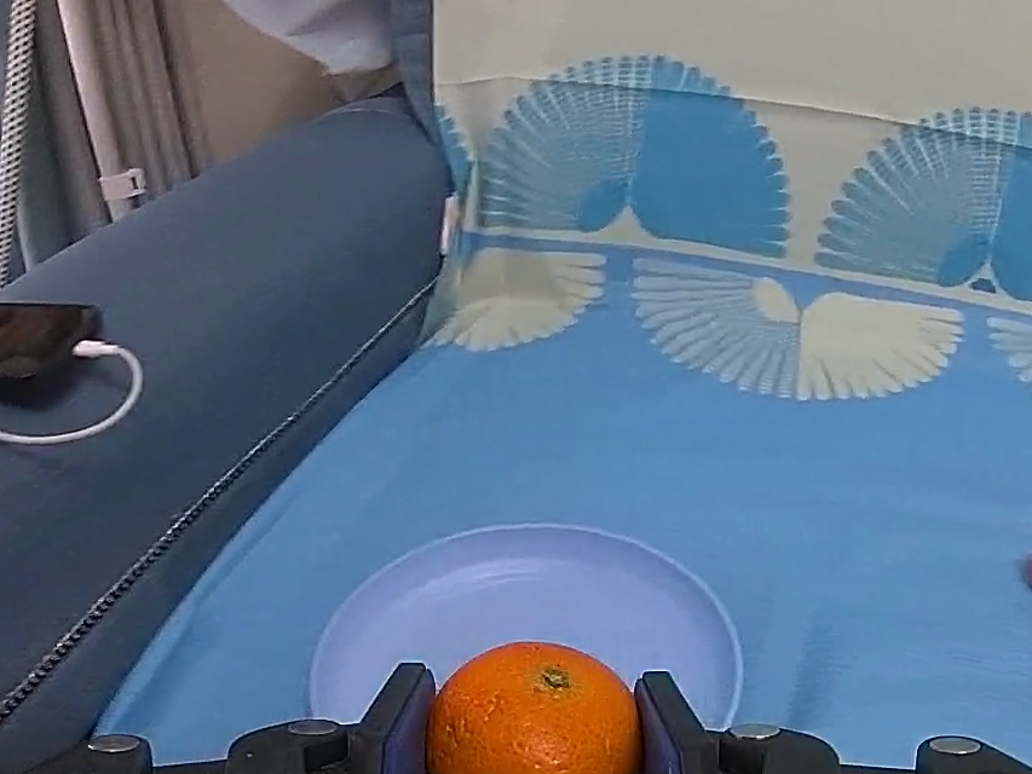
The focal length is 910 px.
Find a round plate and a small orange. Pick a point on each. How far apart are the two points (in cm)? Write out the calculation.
Round plate: pixel (593, 591), depth ≈ 47.5 cm
Small orange: pixel (532, 733), depth ≈ 12.4 cm
Difference across the image ≈ 3.9 cm
Depth difference = 47.5 - 12.4 = 35.1 cm
Distance = sqrt(difference across the image^2 + depth difference^2) = sqrt(3.9^2 + 35.1^2) = 35.3 cm
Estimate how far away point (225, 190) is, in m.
0.63
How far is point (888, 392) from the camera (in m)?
0.62
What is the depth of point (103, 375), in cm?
43.4
